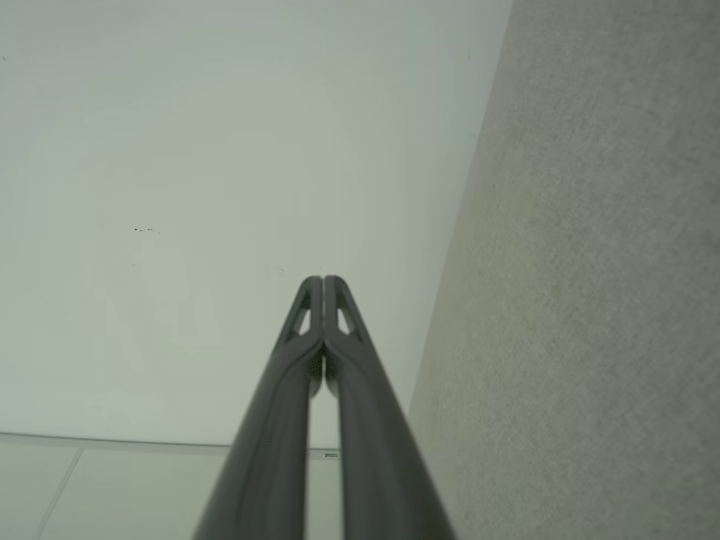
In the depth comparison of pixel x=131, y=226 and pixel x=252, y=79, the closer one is pixel x=252, y=79.
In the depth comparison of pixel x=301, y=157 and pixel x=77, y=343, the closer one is pixel x=301, y=157.
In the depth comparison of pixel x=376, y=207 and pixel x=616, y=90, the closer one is pixel x=616, y=90.
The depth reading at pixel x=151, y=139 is 55.3 cm.
